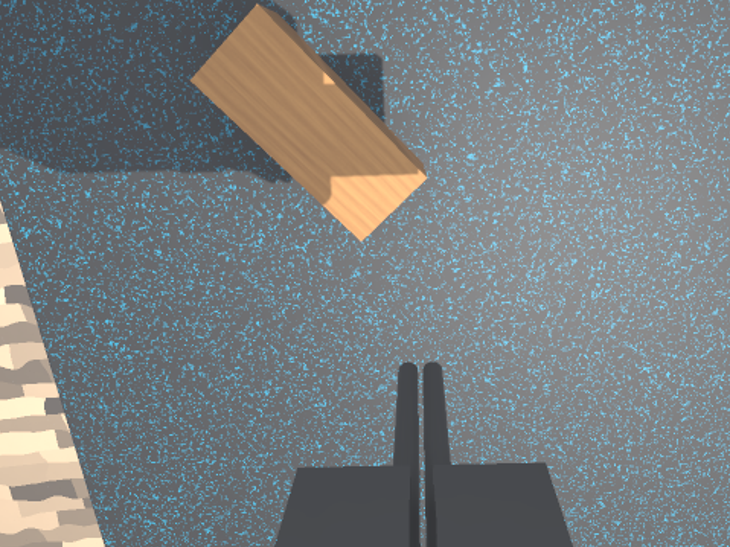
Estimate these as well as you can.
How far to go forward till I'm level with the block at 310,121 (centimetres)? 8.5
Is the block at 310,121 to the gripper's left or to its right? left
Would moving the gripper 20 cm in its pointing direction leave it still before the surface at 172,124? no
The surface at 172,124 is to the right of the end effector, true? no
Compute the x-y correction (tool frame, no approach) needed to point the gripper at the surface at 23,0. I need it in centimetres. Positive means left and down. (12.7, -7.9)
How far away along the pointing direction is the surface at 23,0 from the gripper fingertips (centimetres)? 11.1
